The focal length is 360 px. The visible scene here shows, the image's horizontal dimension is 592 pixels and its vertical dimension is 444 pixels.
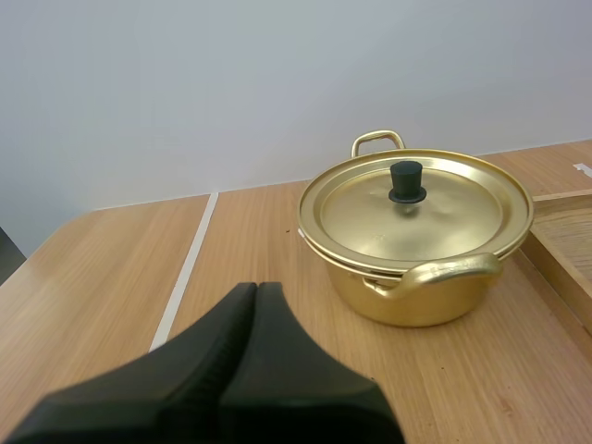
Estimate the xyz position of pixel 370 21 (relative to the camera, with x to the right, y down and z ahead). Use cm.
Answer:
(7.3, -21.5, 38.4)

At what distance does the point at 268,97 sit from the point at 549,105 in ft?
1.14

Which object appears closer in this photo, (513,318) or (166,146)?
(513,318)

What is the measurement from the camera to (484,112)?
0.44 meters

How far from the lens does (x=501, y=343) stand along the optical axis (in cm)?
24.4

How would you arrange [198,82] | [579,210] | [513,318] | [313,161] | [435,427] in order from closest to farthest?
[435,427]
[513,318]
[579,210]
[198,82]
[313,161]

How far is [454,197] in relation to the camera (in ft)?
0.88

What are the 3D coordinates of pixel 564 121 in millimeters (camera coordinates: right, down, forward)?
(332, -126, 451)

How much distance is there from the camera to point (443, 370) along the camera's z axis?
0.23m

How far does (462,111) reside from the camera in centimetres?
44.2

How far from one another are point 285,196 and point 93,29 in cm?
27.9

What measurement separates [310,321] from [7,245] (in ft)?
1.59

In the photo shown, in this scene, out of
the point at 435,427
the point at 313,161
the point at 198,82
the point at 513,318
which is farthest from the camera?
the point at 313,161

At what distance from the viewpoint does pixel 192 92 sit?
0.42 meters

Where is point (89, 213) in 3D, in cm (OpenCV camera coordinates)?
(-30.5, -1.1, 51.0)

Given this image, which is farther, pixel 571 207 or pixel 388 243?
pixel 571 207

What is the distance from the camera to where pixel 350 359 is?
0.25m

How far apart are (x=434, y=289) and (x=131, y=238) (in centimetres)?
35.8

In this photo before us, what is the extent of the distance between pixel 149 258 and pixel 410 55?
1.211 feet

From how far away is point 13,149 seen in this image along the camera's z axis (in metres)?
0.45

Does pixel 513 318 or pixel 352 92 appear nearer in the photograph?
pixel 513 318

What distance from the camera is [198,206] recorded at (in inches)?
18.78

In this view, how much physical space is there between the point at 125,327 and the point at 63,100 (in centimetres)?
29.2
